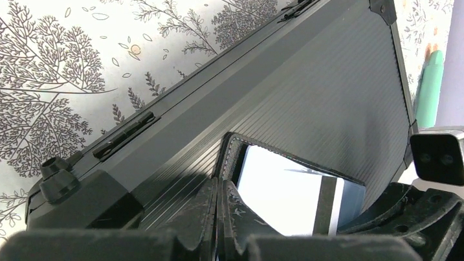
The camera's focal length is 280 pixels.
lateral correction for the pale credit card at (281, 193) ... right
the pale credit card at (281, 193) axial distance ahead of gripper (mm) ... 9
